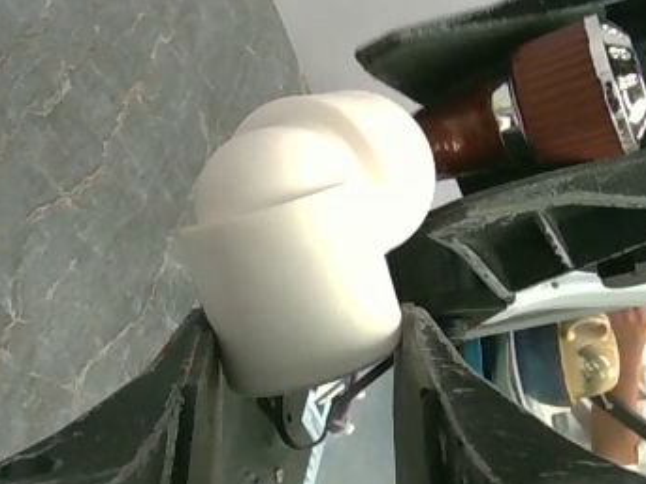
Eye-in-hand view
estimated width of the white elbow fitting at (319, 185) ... 0.033 meters
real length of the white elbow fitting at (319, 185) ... 0.056 meters
